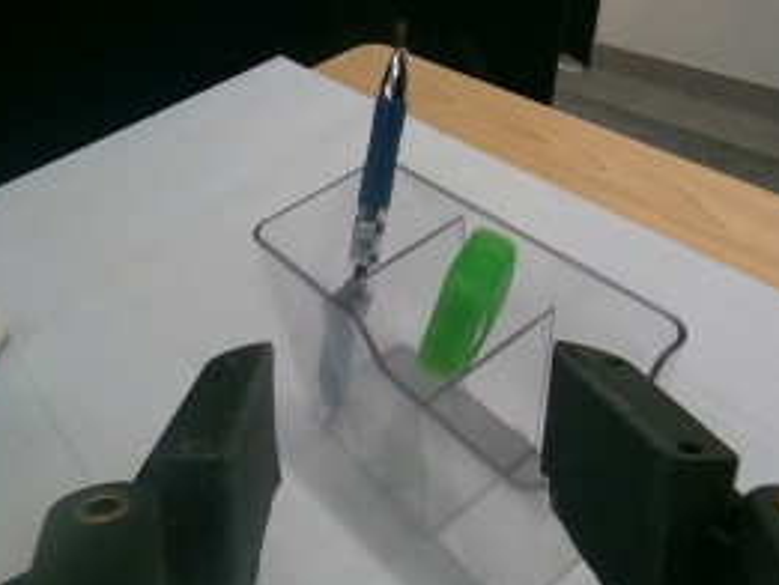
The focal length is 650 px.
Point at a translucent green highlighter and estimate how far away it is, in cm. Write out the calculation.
Position in the image: (467, 305)
Endpoints: (441, 374), (497, 232)
Span in pixels = √((497 - 441)² + (374 - 232)²) = 153 px
True span ≈ 4.6 cm
Depth = focal length × true span / span in pixels = 650 × 4.6 / 153 = 19.5 cm
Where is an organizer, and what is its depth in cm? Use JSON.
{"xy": [440, 437], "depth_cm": 17.9}
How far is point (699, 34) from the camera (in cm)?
151.2
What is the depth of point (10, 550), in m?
0.268
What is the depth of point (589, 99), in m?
1.712
